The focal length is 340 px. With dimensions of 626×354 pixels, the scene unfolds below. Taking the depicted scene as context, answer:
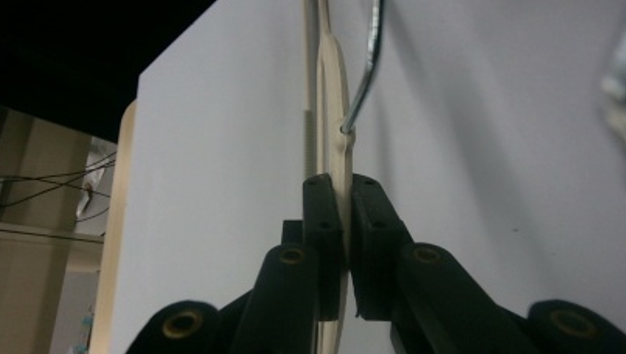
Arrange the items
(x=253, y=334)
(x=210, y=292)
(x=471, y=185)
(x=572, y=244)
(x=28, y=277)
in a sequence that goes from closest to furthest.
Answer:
(x=253, y=334) < (x=572, y=244) < (x=471, y=185) < (x=210, y=292) < (x=28, y=277)

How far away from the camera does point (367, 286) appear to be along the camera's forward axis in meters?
0.080

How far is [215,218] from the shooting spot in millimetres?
282

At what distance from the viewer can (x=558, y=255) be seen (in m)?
0.136

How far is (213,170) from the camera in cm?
30.3

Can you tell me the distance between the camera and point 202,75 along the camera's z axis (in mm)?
359

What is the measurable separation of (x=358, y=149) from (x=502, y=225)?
9.1 centimetres

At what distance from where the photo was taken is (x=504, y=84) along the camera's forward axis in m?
0.169

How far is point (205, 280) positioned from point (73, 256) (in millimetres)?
1620

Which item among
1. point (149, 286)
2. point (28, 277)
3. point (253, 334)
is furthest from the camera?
point (28, 277)

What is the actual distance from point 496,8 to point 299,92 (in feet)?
0.449

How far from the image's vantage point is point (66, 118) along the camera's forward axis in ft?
3.709

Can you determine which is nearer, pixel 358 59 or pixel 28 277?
pixel 358 59

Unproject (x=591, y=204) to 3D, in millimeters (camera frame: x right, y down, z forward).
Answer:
(111, 11, 135)

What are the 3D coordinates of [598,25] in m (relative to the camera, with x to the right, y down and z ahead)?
(0.127, -0.068, 0.151)

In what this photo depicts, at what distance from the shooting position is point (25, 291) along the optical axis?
49.38 inches

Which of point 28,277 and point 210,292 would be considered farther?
point 28,277

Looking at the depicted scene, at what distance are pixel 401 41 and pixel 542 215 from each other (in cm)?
13.2

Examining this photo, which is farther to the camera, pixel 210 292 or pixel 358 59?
pixel 210 292

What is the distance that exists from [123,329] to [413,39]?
35.7cm

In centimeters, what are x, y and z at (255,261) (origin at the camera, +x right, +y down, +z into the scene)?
(-4.1, 6.0, 23.9)

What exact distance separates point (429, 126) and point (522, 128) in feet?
0.147

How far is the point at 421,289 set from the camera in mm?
63
